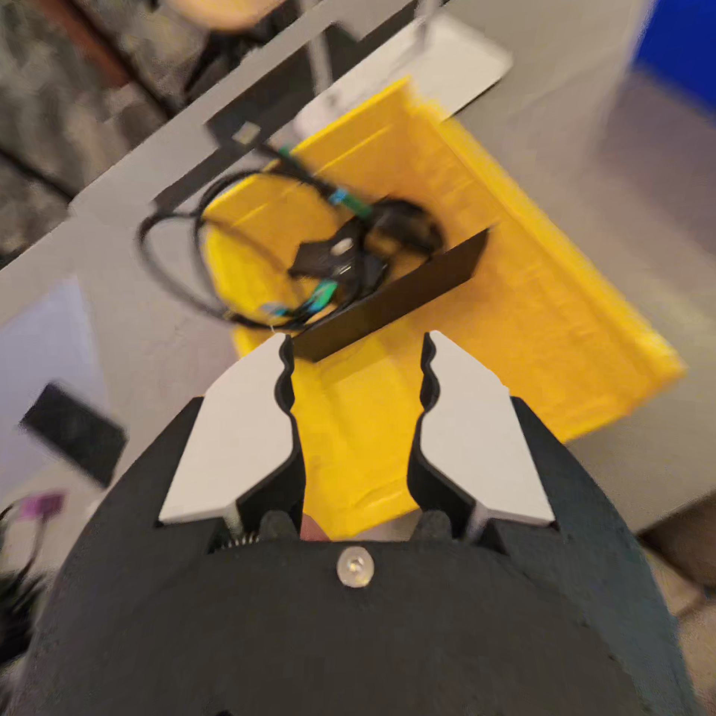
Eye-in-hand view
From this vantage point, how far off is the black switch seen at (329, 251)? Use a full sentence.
The distance from the camera to the black switch seen at (329, 251) is 0.287 m.
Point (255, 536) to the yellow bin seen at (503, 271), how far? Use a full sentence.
The real-world distance between point (255, 536) and the yellow bin seen at (503, 271) is approximately 0.242 m.
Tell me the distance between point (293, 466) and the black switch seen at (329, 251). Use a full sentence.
Measured point to point, point (293, 466) and the black switch seen at (329, 251) are 0.251 m apart.
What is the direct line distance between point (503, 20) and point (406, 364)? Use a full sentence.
Point (503, 20) and point (406, 364) sit about 0.441 m from each other.
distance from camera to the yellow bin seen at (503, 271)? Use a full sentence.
The yellow bin seen at (503, 271) sits 0.235 m from the camera.
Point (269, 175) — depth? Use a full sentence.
Seen from the camera, point (269, 175) lies at a depth of 0.257 m.
